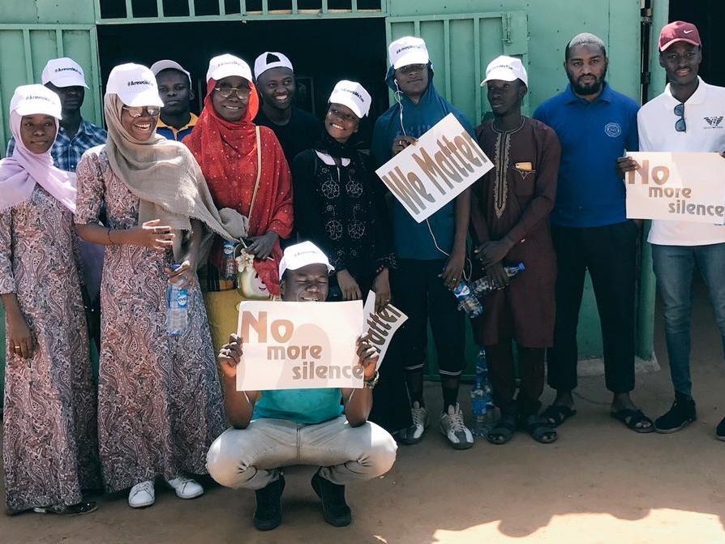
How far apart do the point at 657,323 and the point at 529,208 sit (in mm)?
3131

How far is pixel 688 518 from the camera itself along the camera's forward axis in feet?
11.6

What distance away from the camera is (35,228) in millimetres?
3691

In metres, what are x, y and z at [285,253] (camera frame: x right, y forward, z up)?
(-0.33, 3.54, 0.08)

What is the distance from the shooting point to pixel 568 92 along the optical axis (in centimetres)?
446

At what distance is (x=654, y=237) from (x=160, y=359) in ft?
8.54

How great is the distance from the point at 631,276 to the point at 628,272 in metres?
0.03

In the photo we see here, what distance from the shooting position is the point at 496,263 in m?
4.30

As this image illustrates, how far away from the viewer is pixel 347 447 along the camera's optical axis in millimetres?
3459

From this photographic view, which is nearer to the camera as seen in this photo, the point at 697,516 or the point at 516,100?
the point at 697,516

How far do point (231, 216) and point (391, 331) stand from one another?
39.7 inches

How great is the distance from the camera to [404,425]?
4.55 m

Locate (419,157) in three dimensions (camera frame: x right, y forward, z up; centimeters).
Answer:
(28, 414, 57)

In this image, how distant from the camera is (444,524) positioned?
142 inches

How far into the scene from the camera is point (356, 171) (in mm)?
4164

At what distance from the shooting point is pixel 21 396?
372 centimetres

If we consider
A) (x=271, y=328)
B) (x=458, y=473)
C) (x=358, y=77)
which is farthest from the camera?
(x=358, y=77)

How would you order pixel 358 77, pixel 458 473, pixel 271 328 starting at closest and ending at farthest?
pixel 271 328 → pixel 458 473 → pixel 358 77

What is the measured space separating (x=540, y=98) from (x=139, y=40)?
20.7 feet

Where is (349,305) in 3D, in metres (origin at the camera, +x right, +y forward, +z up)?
(-0.05, 3.27, -0.13)

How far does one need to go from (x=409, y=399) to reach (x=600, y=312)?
117cm

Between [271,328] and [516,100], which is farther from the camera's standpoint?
[516,100]
